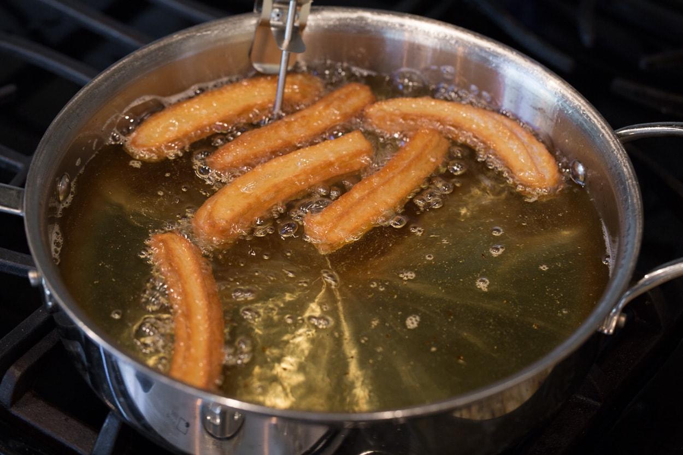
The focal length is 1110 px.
Measure the width of the fried dough stick near x=215, y=114 from the image. In cm, please. Leave out the unit.

1.9

How long is the fried dough stick near x=215, y=114 in actual size in cm? Leave out the unit.

11.0

the depth at the fried dough stick near x=215, y=114 in cm? Leave out the unit.

59.5

